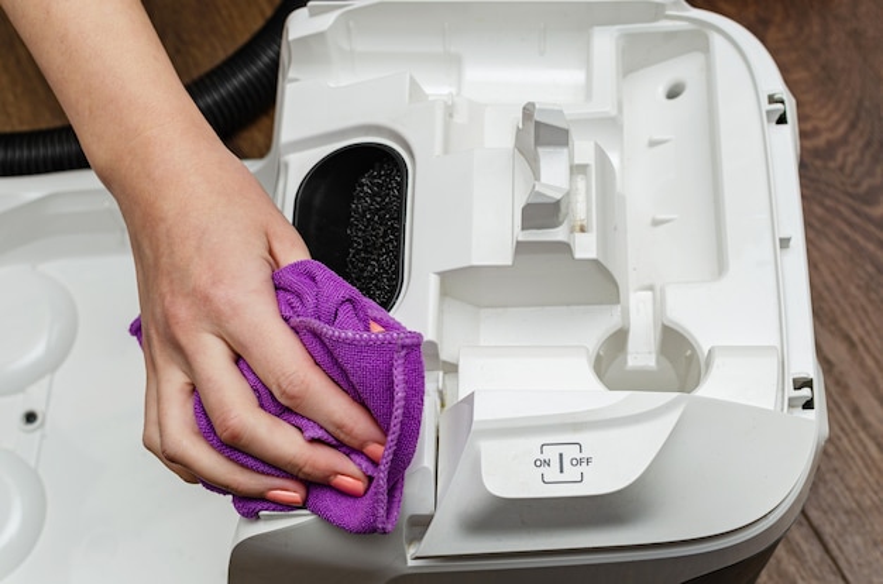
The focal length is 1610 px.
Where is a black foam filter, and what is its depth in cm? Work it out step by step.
Location: (357, 217)
Edges: (344, 148), (374, 301)
Apparent span = √((374 − 344)² + (301 − 148)²) = 156 px
Physical span ≈ 8.1 cm
Distance from the camera = focal length × physical span ÷ apparent span = 1610 × 8.1 ÷ 156 = 83.6 cm
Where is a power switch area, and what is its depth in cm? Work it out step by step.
Location: (577, 450)
Edges: (481, 474), (676, 423)
Apparent span = √((676 − 481)² + (474 − 423)²) = 202 px
Physical span ≈ 8.9 cm
Distance from the camera = focal length × physical span ÷ apparent span = 1610 × 8.9 ÷ 202 = 70.9 cm
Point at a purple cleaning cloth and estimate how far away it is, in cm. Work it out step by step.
Location: (358, 375)
Edges: (327, 268), (356, 531)
Apparent span = √((356 − 327)² + (531 − 268)²) = 265 px
Physical span ≈ 11.3 cm
Distance from the camera = focal length × physical span ÷ apparent span = 1610 × 11.3 ÷ 265 = 68.7 cm
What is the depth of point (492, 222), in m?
0.780
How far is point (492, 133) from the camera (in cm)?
84.0
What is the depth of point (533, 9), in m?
0.867
